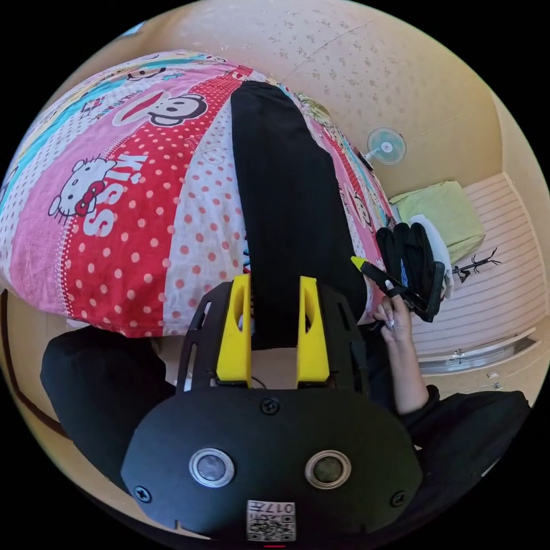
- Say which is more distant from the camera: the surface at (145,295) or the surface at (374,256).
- The surface at (374,256).
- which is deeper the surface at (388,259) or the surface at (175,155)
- The surface at (388,259).
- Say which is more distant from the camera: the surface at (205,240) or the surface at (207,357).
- The surface at (205,240).
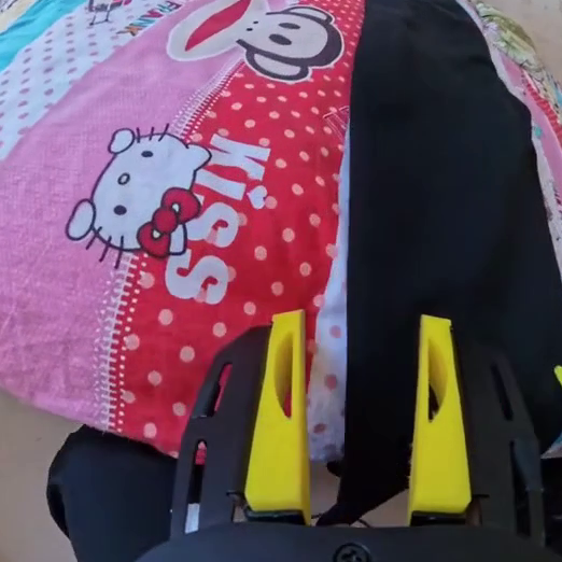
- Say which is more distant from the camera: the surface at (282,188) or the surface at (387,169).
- The surface at (387,169).
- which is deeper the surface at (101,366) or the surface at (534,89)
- The surface at (534,89).
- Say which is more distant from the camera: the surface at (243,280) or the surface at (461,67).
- The surface at (461,67).
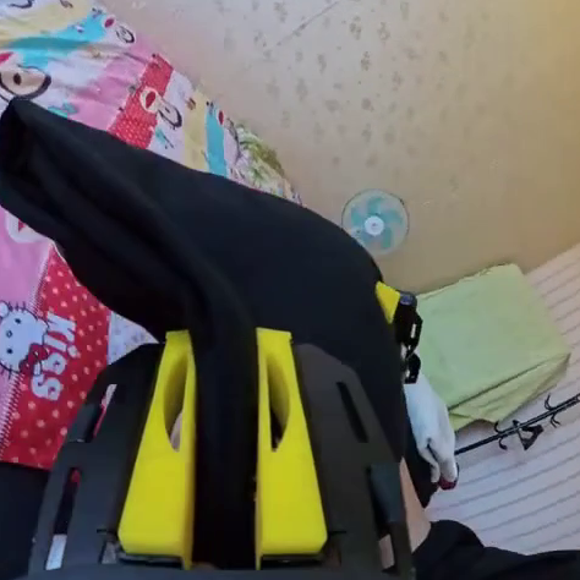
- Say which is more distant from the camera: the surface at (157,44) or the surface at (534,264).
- The surface at (534,264).
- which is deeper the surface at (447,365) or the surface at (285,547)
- The surface at (447,365).
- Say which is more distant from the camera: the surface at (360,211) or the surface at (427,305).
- The surface at (427,305).
